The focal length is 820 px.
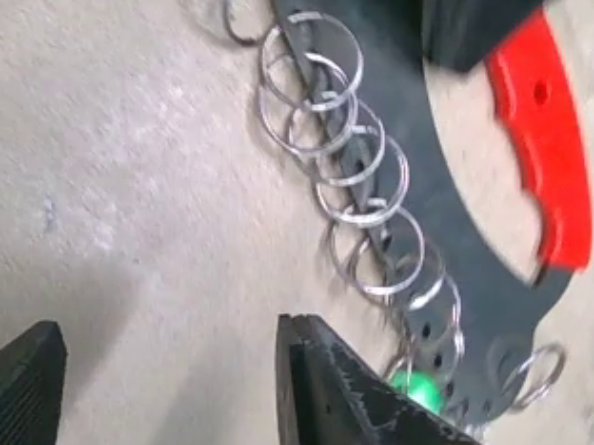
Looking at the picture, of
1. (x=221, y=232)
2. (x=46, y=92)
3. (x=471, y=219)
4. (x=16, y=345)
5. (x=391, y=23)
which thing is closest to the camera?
(x=16, y=345)

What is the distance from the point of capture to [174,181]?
7.02 inches

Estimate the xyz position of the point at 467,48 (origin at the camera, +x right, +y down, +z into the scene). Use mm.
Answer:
(42, -43, 206)

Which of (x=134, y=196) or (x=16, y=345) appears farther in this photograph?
(x=134, y=196)

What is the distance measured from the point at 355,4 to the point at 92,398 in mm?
114

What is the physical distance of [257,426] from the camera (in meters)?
0.20

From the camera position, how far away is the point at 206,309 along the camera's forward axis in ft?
0.61

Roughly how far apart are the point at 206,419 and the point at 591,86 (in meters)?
0.17

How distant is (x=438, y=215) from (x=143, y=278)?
0.297 ft

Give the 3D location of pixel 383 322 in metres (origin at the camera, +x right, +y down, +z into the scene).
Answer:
(0.022, 0.026, 0.221)

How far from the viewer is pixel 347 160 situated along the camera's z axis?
20.8cm

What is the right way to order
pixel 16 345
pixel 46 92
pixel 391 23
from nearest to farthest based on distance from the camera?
pixel 16 345, pixel 46 92, pixel 391 23

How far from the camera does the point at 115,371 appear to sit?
0.17 metres

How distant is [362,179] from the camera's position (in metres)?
0.21

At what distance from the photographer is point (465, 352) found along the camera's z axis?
0.786 ft

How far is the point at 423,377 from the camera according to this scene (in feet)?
0.75

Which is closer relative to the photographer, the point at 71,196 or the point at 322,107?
the point at 71,196

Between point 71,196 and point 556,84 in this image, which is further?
point 556,84

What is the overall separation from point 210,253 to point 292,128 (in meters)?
0.04

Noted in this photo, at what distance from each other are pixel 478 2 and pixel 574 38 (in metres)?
0.08

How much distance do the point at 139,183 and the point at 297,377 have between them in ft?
0.20

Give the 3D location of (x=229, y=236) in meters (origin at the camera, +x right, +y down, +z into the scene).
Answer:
(-0.016, 0.003, 0.189)

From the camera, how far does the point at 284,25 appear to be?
0.635ft
